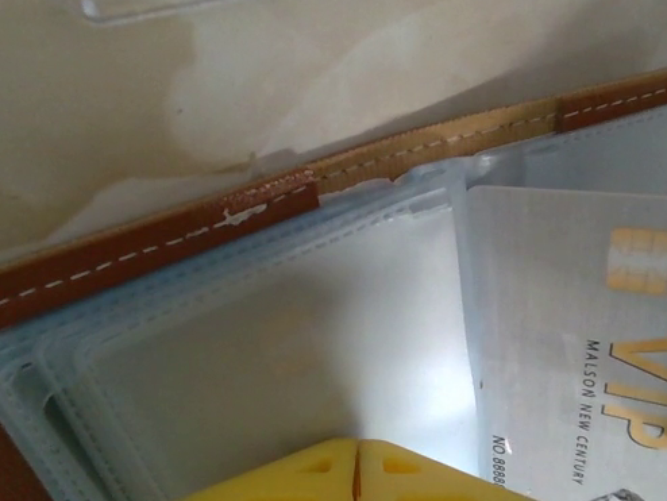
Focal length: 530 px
What is the depth value of the surface at (307, 92)? A rough figure will do.
3 in
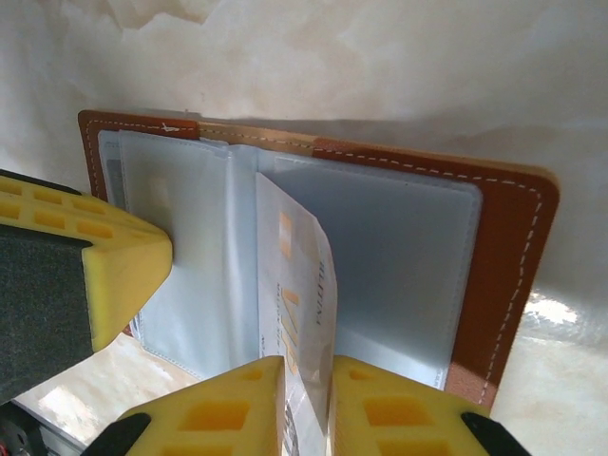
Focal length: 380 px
What is the depth value of the surface at (440, 60)?
Options: 6 in | 2 in | 3 in
3 in
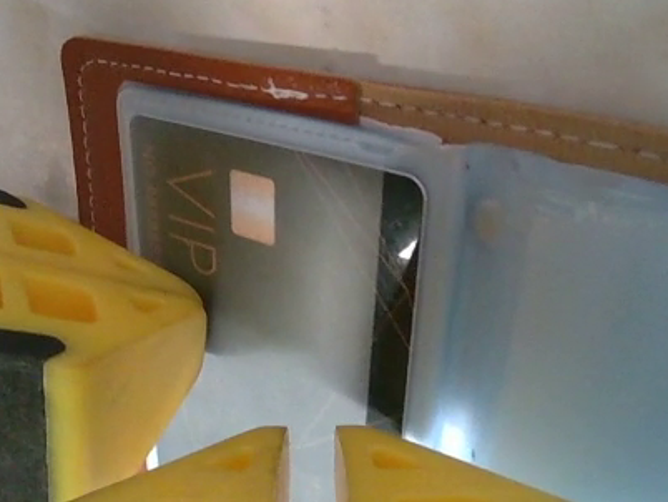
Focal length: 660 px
What is the depth value of the surface at (323, 236)?
Options: 4 in | 7 in | 2 in
4 in
